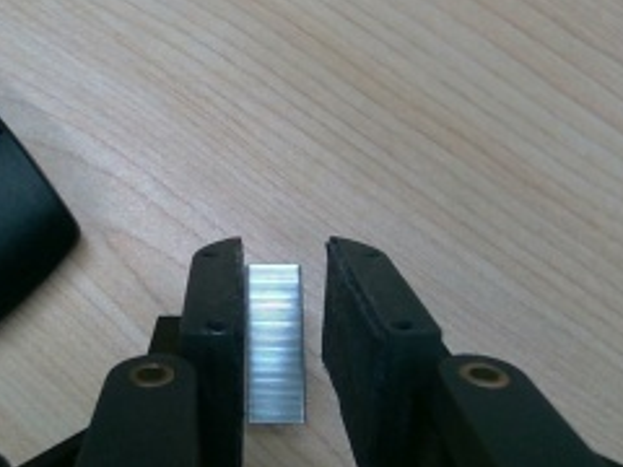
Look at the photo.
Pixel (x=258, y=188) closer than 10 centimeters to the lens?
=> No.
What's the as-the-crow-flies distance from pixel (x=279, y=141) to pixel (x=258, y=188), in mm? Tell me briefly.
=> As the crow flies, pixel (x=279, y=141) to pixel (x=258, y=188) is 14 millimeters.
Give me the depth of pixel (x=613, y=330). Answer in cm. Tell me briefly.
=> Seen from the camera, pixel (x=613, y=330) lies at a depth of 14.6 centimeters.
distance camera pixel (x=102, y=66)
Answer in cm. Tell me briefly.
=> Pixel (x=102, y=66) lies at roughly 14.8 centimeters from the camera.
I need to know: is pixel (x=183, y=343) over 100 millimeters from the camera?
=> No.
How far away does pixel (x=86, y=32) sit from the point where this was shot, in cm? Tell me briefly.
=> The z-distance from the camera to pixel (x=86, y=32) is 15.0 centimeters.
